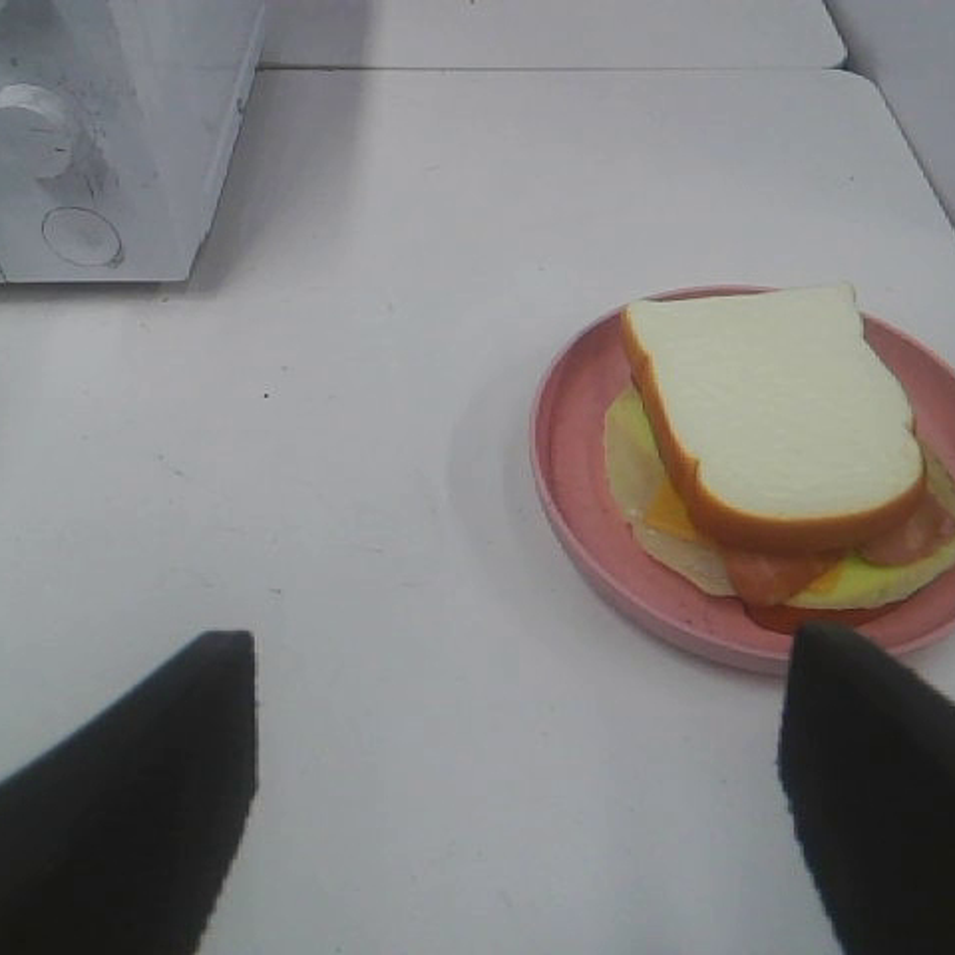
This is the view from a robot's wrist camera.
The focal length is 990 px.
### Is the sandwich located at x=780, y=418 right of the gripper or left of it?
right

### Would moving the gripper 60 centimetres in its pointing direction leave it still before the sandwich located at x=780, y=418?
no

